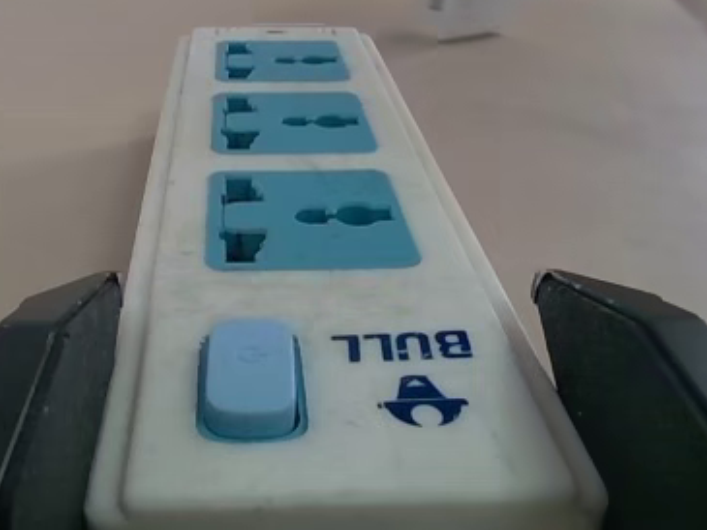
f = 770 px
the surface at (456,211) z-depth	143 millimetres.
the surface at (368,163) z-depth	157 millimetres.
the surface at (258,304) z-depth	110 millimetres.
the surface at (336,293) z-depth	114 millimetres.
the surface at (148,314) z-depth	108 millimetres.
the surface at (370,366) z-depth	100 millimetres.
